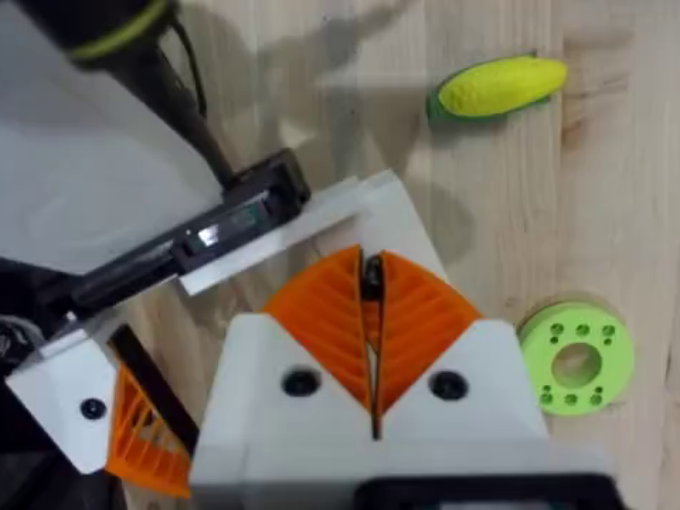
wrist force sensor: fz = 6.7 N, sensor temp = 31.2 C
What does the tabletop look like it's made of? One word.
Wood
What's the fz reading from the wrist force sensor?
6.7 N
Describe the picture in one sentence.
A wrist-camera view of a white gripper with orange ribbed fingers over a light wooden table, with a toy corn cob, a lime green ring with holes, and a second similar gripper and black hardware at the left.
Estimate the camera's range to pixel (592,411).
Approximately 41.9cm.
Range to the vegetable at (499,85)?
Approximately 33.0cm.
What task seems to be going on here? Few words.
Probably tabletop manipulation with two grippers
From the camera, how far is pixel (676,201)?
Approximately 37.2cm.
